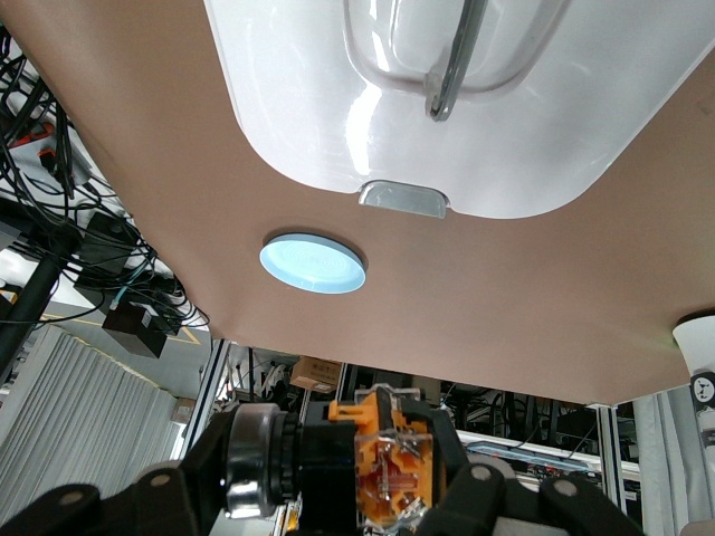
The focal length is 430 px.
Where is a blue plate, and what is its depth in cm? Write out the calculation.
Pixel: (314, 262)
Edge pixels: (264, 246), (364, 280)
Span in pixels = sqrt((364 - 264)^2 + (280 - 246)^2) = 106 px
Physical span: about 18.3 cm
Distance from the camera = focal length * physical span / span in pixels = 430 * 18.3 / 106 = 74.2 cm
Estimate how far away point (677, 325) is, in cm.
73.5
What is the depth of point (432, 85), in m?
0.221
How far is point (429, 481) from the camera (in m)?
0.131
